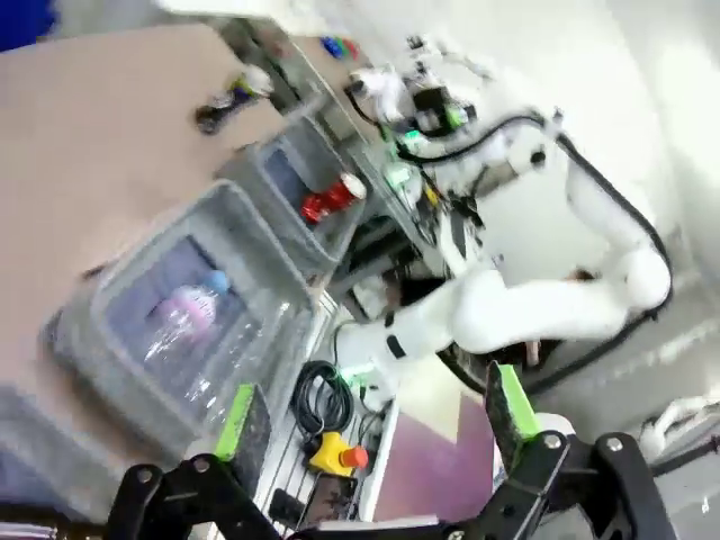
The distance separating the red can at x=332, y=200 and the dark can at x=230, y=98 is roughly 10.3 inches.
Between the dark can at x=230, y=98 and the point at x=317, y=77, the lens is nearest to the dark can at x=230, y=98.
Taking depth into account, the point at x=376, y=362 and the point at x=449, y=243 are 54.2 inches apart.
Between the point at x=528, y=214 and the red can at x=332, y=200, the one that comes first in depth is the red can at x=332, y=200.
